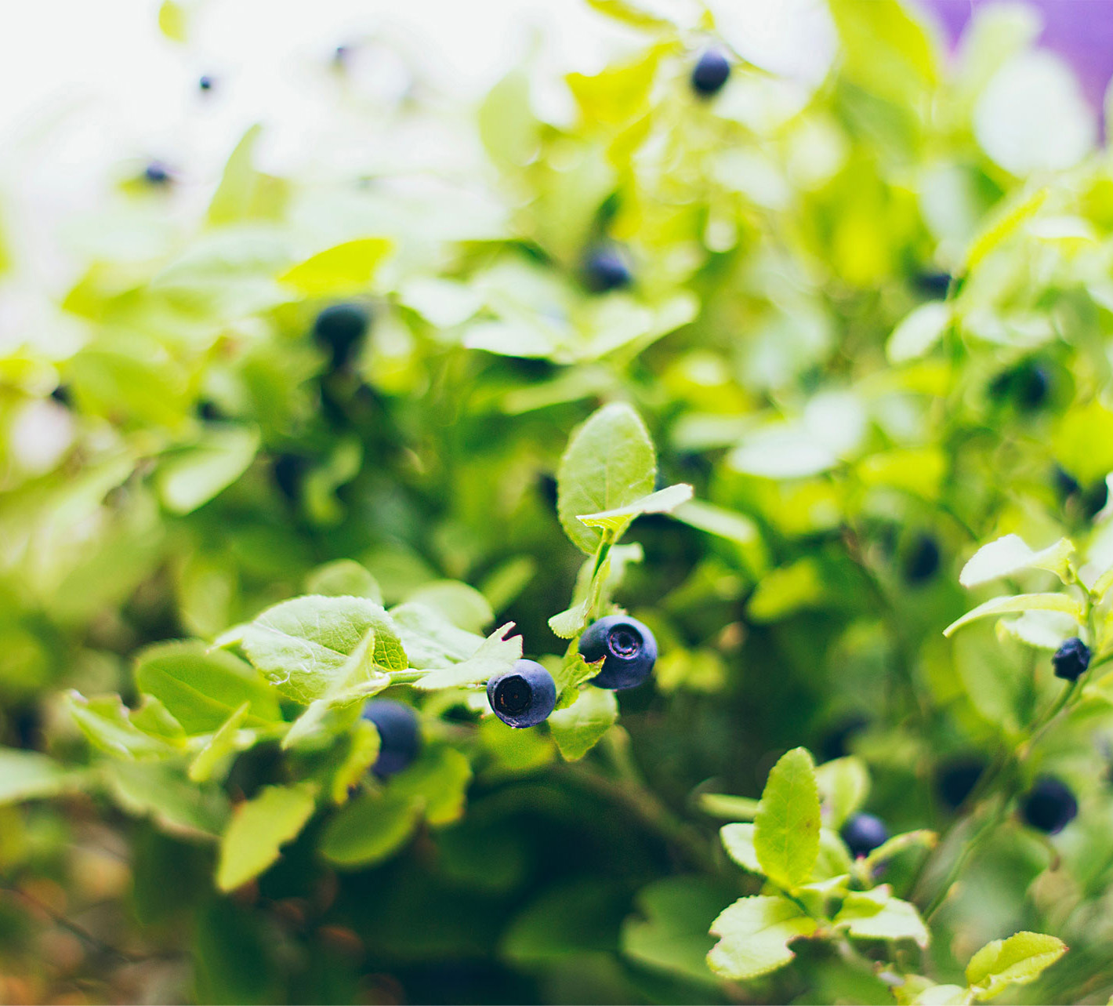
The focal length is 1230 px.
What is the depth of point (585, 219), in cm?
17.5
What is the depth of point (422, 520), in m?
0.18
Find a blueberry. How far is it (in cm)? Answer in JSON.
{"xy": [393, 735], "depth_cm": 13.8}
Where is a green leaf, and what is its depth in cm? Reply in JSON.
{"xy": [324, 645], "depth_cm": 11.6}
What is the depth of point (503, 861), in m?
0.17
